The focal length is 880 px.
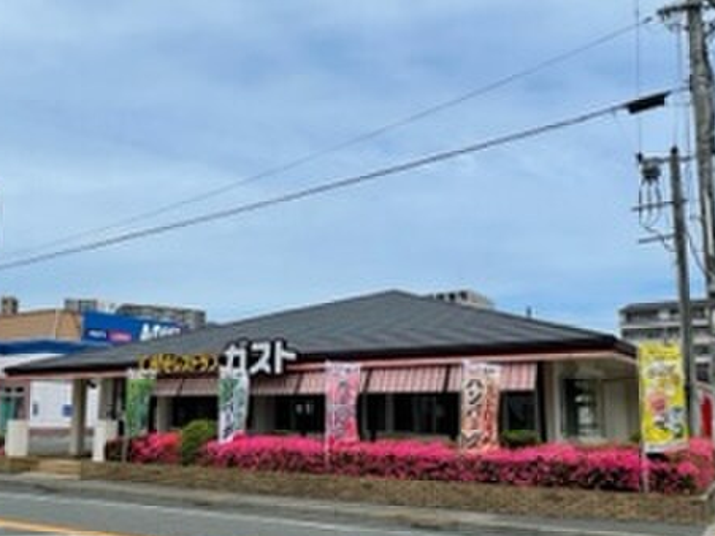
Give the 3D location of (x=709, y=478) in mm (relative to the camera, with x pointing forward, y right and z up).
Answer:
(15724, 6218, -3726)

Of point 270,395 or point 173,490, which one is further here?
point 270,395

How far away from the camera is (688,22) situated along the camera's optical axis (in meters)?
14.5

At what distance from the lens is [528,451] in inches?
598

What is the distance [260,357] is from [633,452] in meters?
9.25

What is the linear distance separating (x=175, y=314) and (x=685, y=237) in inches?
1947

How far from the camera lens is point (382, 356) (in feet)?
63.7

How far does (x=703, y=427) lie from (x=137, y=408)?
51.8 feet

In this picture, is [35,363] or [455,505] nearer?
[455,505]

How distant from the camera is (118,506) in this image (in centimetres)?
1527

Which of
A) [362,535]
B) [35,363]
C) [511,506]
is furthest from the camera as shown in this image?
[35,363]

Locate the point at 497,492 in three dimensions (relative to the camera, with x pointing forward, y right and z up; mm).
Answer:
(14458, 2298, -3706)

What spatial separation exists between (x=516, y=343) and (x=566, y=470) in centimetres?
389

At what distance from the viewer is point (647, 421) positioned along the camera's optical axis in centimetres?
1391

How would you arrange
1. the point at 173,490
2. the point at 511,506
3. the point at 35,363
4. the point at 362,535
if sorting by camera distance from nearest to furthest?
the point at 362,535
the point at 511,506
the point at 173,490
the point at 35,363

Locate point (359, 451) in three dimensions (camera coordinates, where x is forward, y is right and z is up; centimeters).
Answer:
(1670, 3, -352)

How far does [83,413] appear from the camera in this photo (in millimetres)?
26736

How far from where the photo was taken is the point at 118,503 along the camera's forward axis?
16.0 m

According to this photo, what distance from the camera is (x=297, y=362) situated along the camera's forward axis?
2060 cm

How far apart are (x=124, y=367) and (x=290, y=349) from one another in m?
5.52

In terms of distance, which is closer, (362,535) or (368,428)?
(362,535)

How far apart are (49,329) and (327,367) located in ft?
116

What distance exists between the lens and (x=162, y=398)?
24.6 metres
